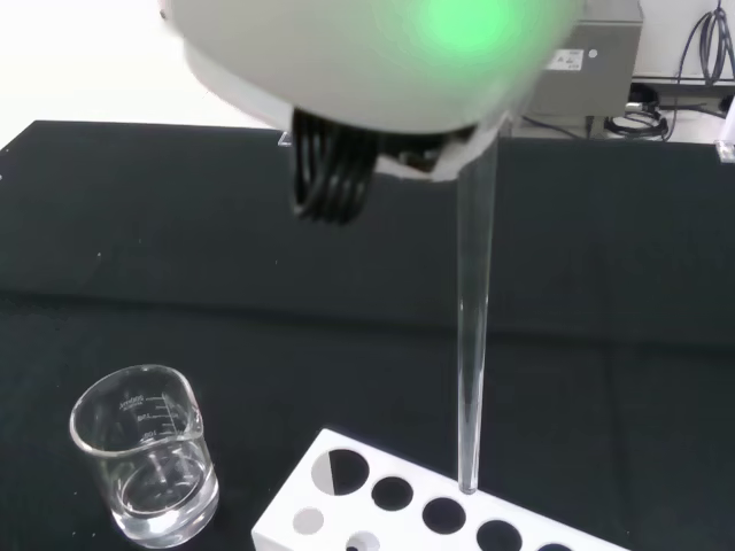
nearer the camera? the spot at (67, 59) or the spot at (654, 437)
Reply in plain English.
It's the spot at (654, 437).
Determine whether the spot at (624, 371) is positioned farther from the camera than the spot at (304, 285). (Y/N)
N
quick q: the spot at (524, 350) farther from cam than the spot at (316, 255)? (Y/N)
N
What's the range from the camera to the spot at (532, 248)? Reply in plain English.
It's roughly 66.2 cm from the lens.
